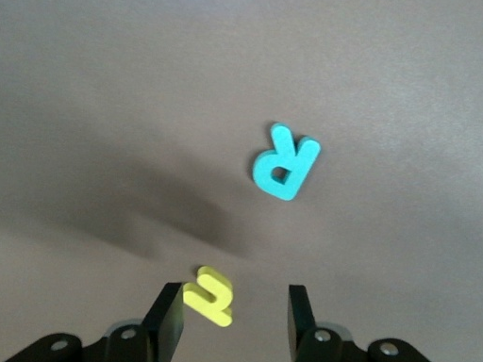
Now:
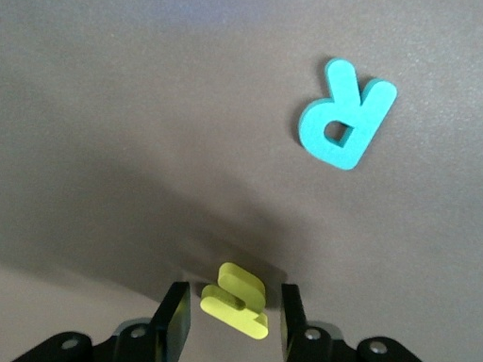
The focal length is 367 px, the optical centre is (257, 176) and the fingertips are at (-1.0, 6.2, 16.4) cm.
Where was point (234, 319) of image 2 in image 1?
[207, 310]
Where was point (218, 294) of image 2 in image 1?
[195, 290]
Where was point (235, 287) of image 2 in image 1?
[210, 285]
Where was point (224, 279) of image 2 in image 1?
[202, 278]
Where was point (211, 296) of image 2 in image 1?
[190, 291]
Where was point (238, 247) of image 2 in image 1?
[212, 252]
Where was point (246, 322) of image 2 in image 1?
[216, 313]
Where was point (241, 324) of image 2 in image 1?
[212, 314]
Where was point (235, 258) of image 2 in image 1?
[210, 262]
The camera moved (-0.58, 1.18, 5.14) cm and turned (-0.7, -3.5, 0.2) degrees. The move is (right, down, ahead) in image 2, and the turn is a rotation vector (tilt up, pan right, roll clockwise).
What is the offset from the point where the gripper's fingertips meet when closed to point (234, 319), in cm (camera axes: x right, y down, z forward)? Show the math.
Match in image 1: (207, 310)
Lens distortion: small
Corrected for the turn = (207, 310) rotated by (0.7, 3.5, -0.2) degrees = (230, 304)
Disparity in y = 304 - 319 = -15 px
Pixels from centre = 304 - 176 = 128 px
Depth = (focal length * move down - pixels from centre * move ahead) / disparity = (367 * 1.18 - 128 * 5.14) / (-15) = (433.06 - 657.92) / (-15) = -224.86 / (-15) = 15.0 cm
Right of the camera = (x - centre x) * depth / focal length = (234 - 257) * 15.0 / 367 = -0.9 cm
Down from the camera = (y - centre y) * depth / focal length = (319 - 176) * 15.0 / 367 = 5.8 cm
Offset = (right, down, depth) - fingertips = (-0.9, 5.8, 15.0) - (-1.0, 6.2, 16.4) = (0.1, -0.4, -1.4) cm
If I closed now, would that point be between the fingertips? yes
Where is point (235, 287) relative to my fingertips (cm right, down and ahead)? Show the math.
Match in image 1: (210, 285)
Lens distortion: small
Corrected for the turn = (210, 285) rotated by (0.7, 3.5, -0.2) degrees = (233, 280)
Disparity in y = 280 - 287 = -7 px, too small to triangulate
Depth by eye ≈ 14.9 cm
Right of the camera = (x - centre x) * depth / focal length = (235 - 257) * 14.9 / 367 = -0.9 cm
Down from the camera = (y - centre y) * depth / focal length = (287 - 176) * 14.9 / 367 = 4.5 cm
Offset = (right, down, depth) - fingertips = (-0.9, 4.5, 14.9) - (-1.0, 6.2, 16.4) = (0.1, -1.7, -1.5) cm
If I closed now, would that point be between the fingertips? no
